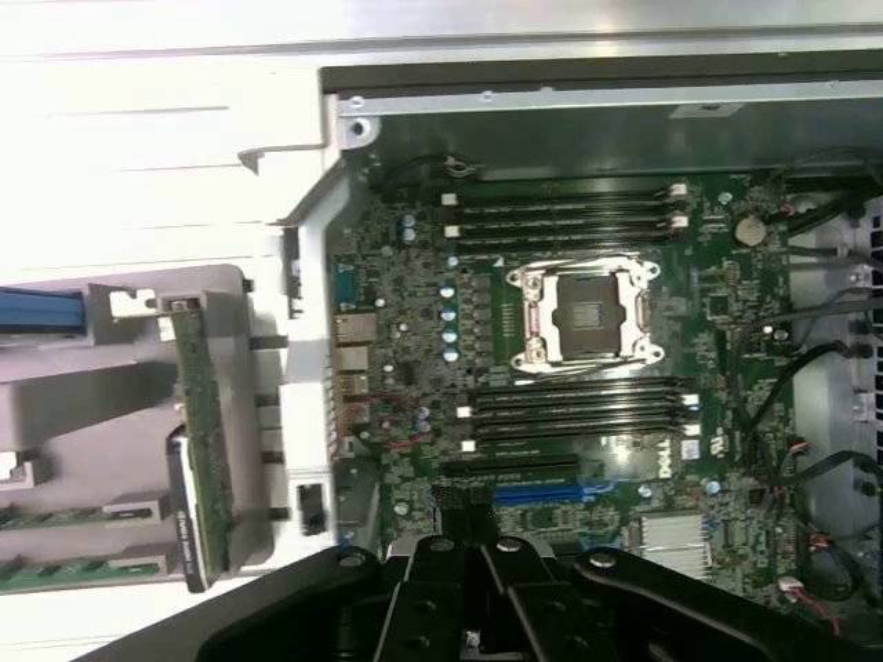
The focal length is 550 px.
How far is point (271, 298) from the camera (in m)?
0.373
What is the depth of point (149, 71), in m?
0.367
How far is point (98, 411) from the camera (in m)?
0.296
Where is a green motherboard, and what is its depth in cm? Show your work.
Position in the image: (433, 320)
Edges: (557, 181), (565, 549)
Apparent span = √((565 - 557)² + (549 - 181)²) = 368 px
Real span ≈ 24.6 cm
Distance = focal length × real span / apparent span = 550 × 24.6 / 368 = 36.8 cm
